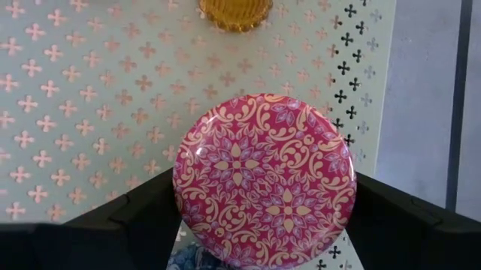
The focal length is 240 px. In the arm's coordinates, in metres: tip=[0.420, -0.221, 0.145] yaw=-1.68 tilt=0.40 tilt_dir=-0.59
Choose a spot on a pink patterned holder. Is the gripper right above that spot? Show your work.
Pink patterned holder: pixel (264, 178)
Going straight down, the gripper lands at: (262, 175)
Error right in the picture ≈ -0.008 m
Error up in the picture ≈ 0.004 m
Picture right, in the arm's axes = (cos(yaw), sin(yaw)) = (cos(-1.68), sin(-1.68)) = (-0.109, -0.994)
Picture up, in the arm's axes = (-sin(yaw), cos(yaw)) = (0.994, -0.109)
Move = error right * picture right + error up * picture up = -0.008 * (-0.109, -0.994) + 0.004 * (0.994, -0.109) = (0.005, 0.008) m
Goal = tip + move = (0.420, -0.221) + (0.005, 0.008) = (0.425, -0.213) m
Length of the move = sqrt(0.005^2 + 0.008^2) = 0.009 m
Lined up (within 0.02 m)? 0.009 < 0.02, so yes
